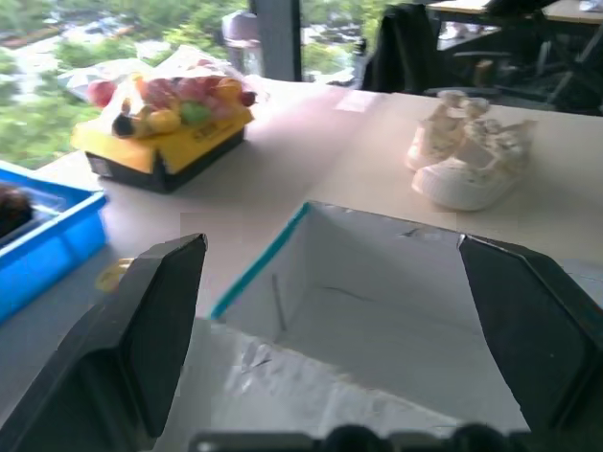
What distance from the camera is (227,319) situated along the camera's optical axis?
202mm

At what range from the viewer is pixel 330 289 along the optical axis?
0.991ft

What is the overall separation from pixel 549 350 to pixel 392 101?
0.675 metres

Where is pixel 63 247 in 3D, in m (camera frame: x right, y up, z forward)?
(-0.199, -0.018, 0.315)

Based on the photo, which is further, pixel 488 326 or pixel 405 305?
pixel 405 305

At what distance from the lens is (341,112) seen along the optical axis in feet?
2.095

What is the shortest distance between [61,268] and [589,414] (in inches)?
14.27

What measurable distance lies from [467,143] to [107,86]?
1.341 ft

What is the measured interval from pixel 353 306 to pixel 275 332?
6.5cm

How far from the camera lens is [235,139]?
1.719ft

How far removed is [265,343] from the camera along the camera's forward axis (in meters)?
0.173

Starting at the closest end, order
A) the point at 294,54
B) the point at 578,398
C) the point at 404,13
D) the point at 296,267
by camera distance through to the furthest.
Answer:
the point at 578,398 → the point at 296,267 → the point at 404,13 → the point at 294,54

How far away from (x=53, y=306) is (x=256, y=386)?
0.759 feet

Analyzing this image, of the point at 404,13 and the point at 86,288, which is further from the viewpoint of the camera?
the point at 404,13

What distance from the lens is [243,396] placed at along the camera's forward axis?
6.40 inches

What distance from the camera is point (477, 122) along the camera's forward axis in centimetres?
46.3

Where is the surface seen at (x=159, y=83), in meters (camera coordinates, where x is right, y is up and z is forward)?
(-0.156, 0.157, 0.415)

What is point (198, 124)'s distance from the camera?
44.6 cm

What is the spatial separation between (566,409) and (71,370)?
81 mm

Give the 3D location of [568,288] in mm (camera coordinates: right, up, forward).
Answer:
(49, -12, 68)

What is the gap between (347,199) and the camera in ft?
1.372

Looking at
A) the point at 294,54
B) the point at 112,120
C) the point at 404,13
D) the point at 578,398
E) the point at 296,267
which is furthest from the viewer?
the point at 294,54

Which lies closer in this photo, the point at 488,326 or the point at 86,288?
the point at 488,326
